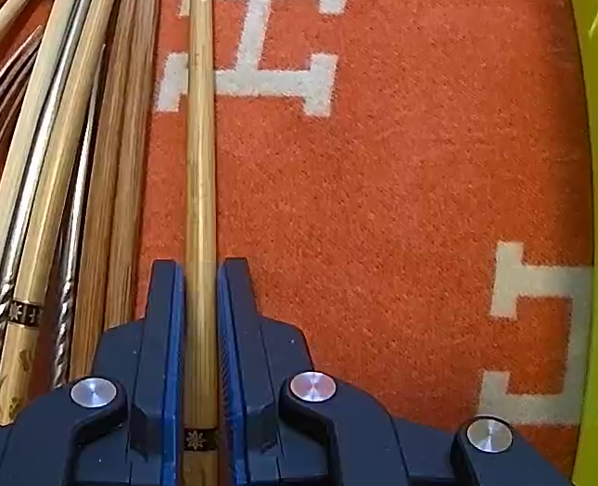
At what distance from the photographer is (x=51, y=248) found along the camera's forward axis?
0.129 m

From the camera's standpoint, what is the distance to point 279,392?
0.278ft

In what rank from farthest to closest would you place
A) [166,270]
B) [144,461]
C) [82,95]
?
[82,95] > [166,270] > [144,461]

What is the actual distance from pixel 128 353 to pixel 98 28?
0.092 metres

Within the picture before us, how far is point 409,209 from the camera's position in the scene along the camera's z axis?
12.9cm

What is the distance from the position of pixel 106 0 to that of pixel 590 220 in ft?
0.450

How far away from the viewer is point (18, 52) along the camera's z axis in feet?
0.460

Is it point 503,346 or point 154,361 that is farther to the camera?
point 503,346

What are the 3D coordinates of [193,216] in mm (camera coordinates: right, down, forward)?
(-24, -6, 129)

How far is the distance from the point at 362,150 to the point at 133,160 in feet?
0.186

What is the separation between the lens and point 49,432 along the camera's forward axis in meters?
0.069

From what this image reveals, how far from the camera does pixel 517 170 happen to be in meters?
0.126

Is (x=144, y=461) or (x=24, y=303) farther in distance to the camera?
(x=24, y=303)

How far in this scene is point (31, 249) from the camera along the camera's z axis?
0.126 meters

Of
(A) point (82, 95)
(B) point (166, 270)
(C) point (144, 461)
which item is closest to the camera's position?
(C) point (144, 461)

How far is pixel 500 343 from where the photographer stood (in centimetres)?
12.2

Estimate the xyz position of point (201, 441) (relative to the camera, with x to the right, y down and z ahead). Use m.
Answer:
(-0.019, 0.043, 0.116)

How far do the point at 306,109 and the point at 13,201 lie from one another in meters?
0.077

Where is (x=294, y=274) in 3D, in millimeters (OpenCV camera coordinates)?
(-1, 7, 131)

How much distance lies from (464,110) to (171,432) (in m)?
0.096

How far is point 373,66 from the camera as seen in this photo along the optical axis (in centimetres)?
13.4

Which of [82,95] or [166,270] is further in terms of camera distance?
[82,95]

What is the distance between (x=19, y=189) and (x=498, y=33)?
12.7 cm
